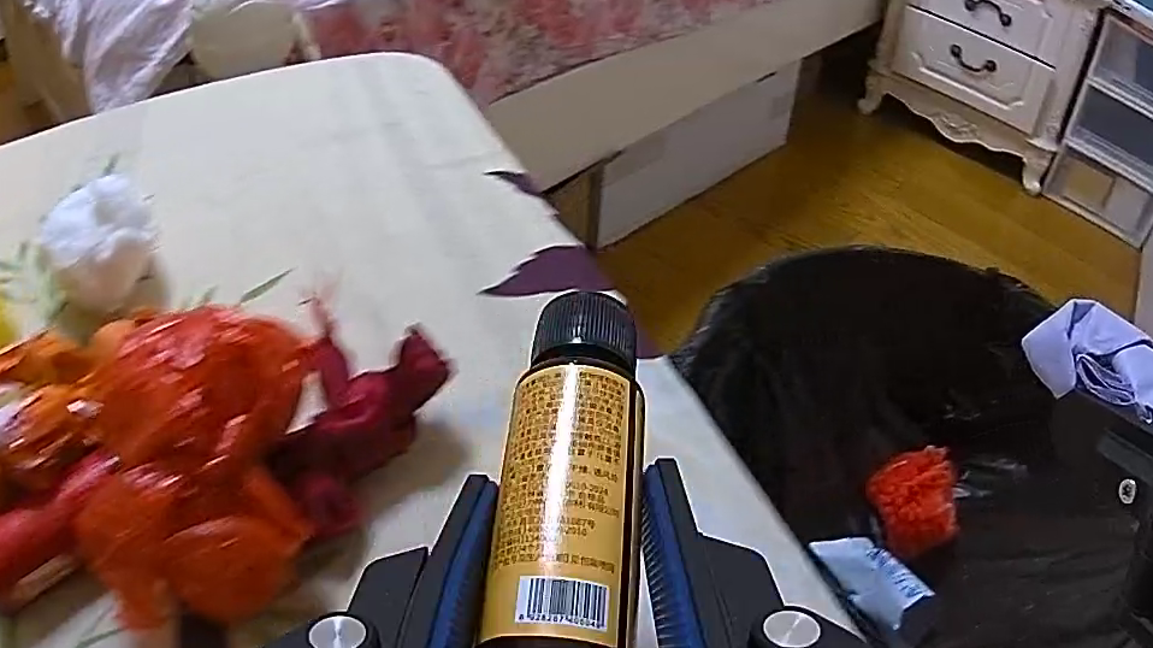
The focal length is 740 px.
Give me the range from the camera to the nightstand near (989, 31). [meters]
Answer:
1.464
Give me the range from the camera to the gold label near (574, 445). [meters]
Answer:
0.113
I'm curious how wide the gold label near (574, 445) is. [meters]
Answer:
0.019
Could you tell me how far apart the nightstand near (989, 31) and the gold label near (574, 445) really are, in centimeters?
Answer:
182.5
